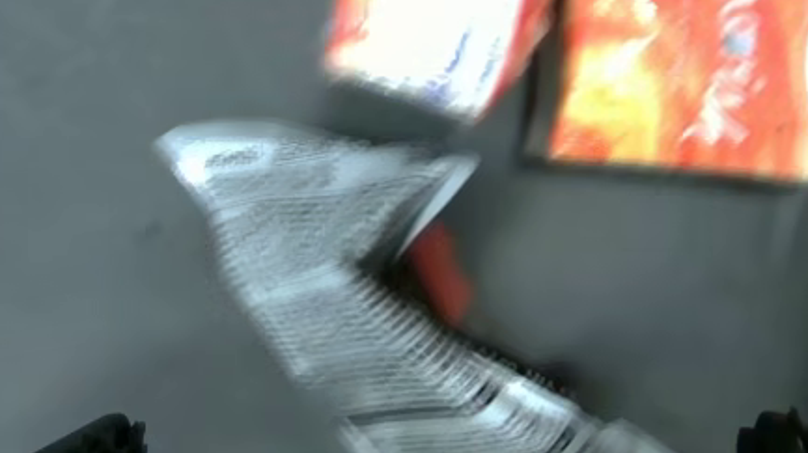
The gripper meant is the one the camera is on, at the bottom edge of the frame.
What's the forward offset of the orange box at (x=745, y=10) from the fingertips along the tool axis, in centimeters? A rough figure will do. 6cm
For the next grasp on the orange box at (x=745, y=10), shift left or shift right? right
